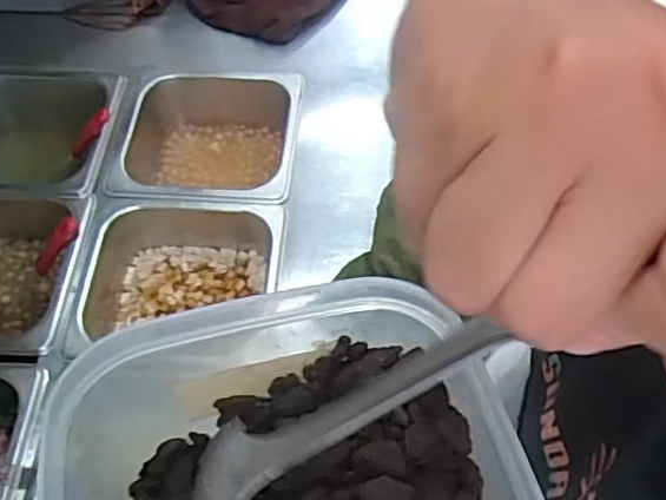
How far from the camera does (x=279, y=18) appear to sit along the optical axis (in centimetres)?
73.1

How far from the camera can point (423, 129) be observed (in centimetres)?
13.7

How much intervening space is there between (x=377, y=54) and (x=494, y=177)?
0.645 meters

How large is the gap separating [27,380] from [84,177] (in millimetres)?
194

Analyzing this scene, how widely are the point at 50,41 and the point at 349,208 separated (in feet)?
1.322

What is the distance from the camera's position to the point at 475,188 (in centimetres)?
12.7

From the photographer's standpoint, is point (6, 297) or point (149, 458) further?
point (6, 297)

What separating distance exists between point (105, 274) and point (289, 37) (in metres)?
0.309

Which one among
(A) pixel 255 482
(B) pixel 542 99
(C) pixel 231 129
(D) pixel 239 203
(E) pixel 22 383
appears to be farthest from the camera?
(C) pixel 231 129

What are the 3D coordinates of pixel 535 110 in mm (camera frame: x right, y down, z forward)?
(35, -24, 119)

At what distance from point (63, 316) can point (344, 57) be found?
1.260 ft

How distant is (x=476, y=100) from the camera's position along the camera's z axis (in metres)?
0.127

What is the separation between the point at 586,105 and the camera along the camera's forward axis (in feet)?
0.381

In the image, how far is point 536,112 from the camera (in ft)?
0.389

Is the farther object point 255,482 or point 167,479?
point 167,479

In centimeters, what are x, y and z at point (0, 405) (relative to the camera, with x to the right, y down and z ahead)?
(-29.1, 13.6, 61.4)

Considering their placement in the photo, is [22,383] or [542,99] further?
[22,383]

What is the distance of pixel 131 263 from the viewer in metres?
0.674

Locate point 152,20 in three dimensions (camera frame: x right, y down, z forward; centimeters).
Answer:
(-19.8, -25.2, 76.7)

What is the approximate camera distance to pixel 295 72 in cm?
71.8

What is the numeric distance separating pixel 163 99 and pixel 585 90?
669 mm

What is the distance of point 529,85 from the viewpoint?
0.120 metres

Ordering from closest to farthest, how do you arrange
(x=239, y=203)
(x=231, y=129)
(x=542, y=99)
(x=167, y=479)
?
(x=542, y=99), (x=167, y=479), (x=239, y=203), (x=231, y=129)
